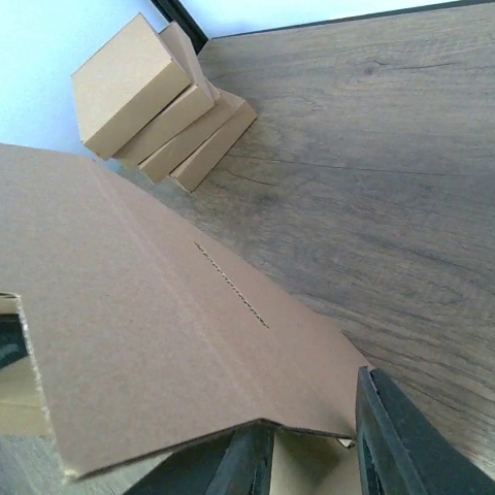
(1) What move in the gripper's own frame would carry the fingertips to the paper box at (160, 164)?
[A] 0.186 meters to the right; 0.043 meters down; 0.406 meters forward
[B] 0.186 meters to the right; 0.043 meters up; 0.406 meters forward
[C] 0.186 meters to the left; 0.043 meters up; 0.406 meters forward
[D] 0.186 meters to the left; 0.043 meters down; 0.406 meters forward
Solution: [D] 0.186 meters to the left; 0.043 meters down; 0.406 meters forward
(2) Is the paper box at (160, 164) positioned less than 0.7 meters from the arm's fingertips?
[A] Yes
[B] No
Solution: [A] Yes
